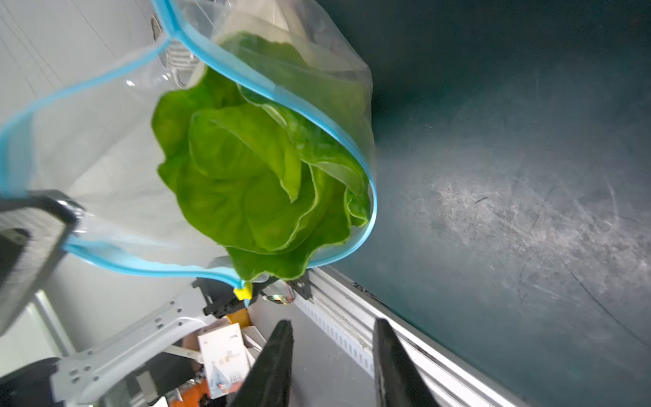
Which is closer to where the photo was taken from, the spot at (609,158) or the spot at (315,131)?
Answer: The spot at (315,131).
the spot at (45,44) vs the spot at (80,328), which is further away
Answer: The spot at (80,328) is further.
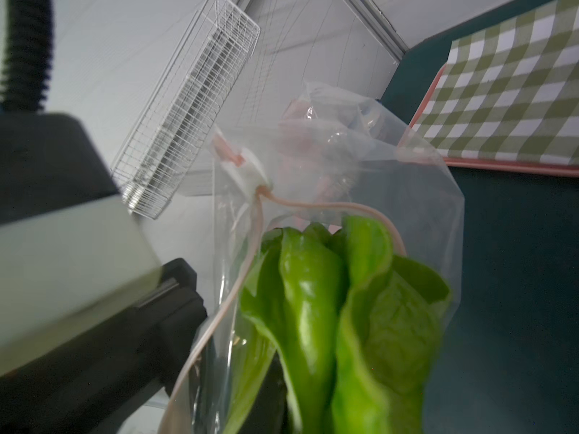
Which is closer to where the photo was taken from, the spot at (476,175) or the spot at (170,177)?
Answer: The spot at (476,175).
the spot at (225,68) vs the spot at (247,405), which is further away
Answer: The spot at (225,68) is further.
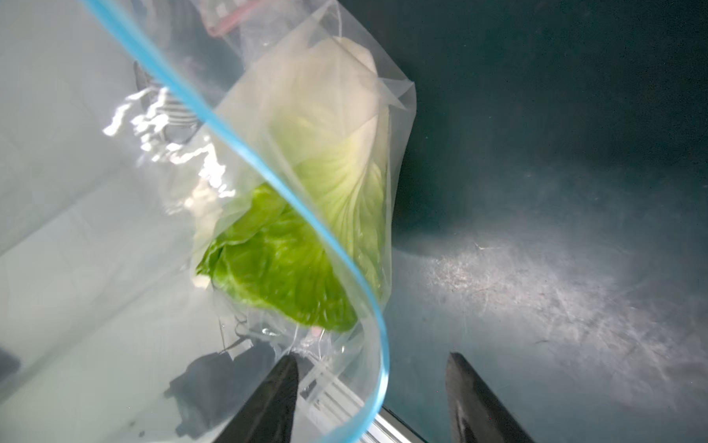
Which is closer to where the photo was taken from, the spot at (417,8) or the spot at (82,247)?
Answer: The spot at (417,8).
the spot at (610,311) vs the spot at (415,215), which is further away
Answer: The spot at (415,215) is further.
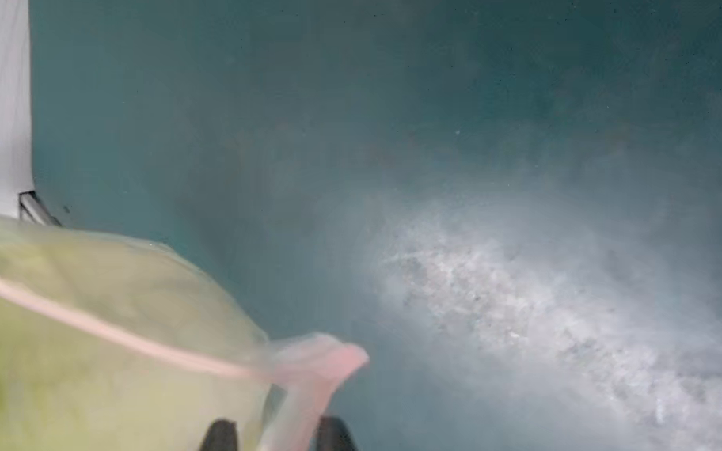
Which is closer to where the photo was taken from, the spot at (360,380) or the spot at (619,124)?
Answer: The spot at (619,124).
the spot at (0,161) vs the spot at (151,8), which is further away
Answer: The spot at (0,161) is further.
